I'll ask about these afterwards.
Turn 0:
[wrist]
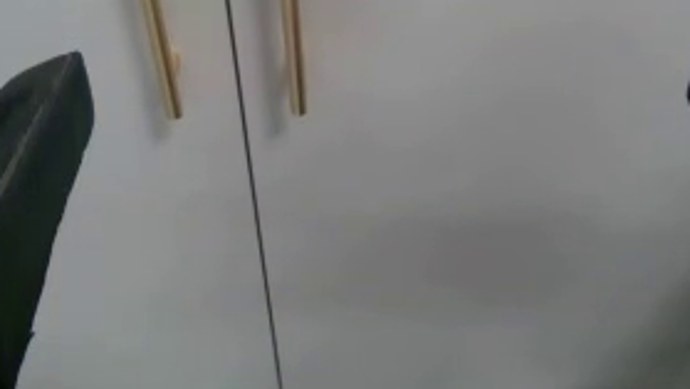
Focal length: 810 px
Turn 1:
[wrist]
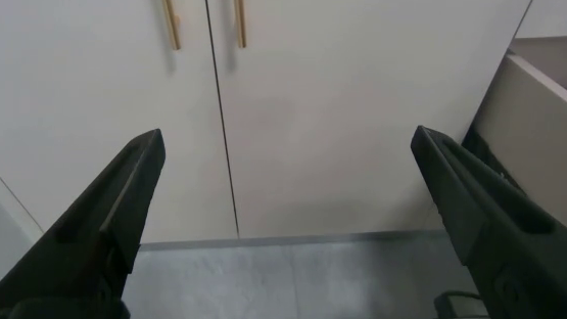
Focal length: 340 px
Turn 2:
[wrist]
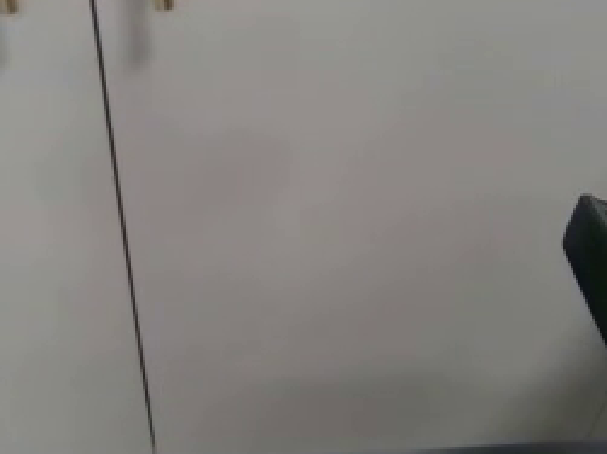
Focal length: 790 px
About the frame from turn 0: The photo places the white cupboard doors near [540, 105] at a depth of 56cm.
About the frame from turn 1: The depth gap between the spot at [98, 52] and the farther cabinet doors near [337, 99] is 10cm.
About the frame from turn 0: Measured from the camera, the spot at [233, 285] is 69cm away.
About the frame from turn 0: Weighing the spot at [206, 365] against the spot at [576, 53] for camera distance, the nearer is the spot at [576, 53].
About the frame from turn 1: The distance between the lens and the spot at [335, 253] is 83cm.
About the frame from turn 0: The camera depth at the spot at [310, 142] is 57cm.
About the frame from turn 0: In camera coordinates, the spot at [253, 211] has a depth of 62cm.
